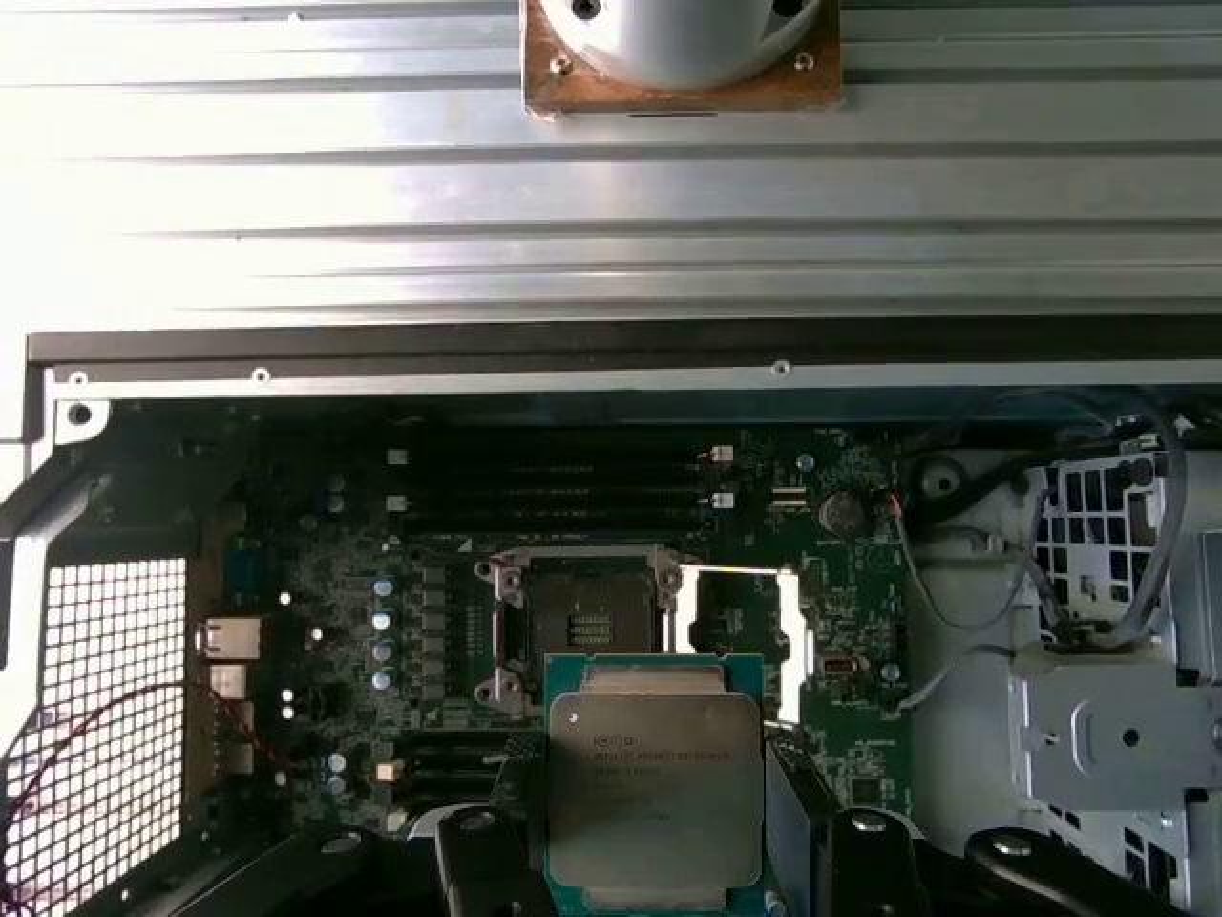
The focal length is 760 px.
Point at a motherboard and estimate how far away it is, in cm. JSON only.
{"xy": [413, 562], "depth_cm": 34.3}
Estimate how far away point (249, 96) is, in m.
0.378
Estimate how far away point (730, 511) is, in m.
0.333
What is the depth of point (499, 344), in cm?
19.9
